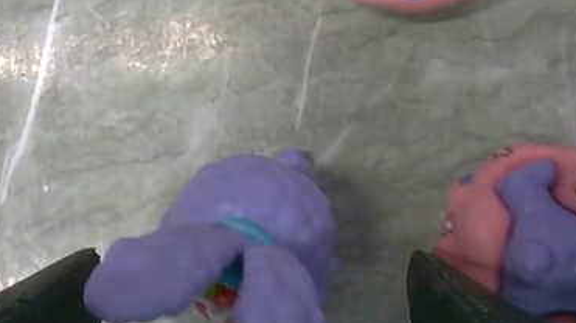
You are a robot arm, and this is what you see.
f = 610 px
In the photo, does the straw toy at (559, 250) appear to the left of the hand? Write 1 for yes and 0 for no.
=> 0
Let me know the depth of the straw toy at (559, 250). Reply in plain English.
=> The distance between the lens and the straw toy at (559, 250) is 138 mm.
